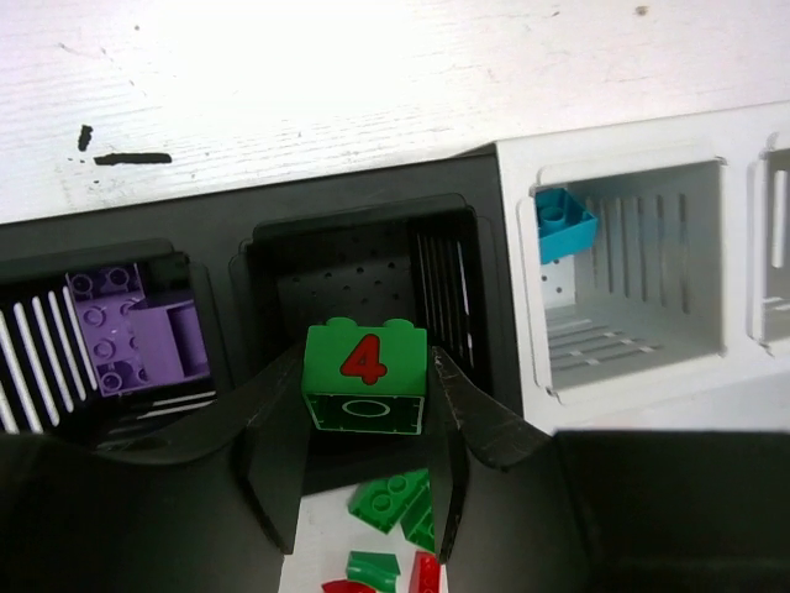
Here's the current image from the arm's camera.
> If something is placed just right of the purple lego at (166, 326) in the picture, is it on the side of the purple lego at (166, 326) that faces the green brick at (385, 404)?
yes
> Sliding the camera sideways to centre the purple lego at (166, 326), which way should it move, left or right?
left
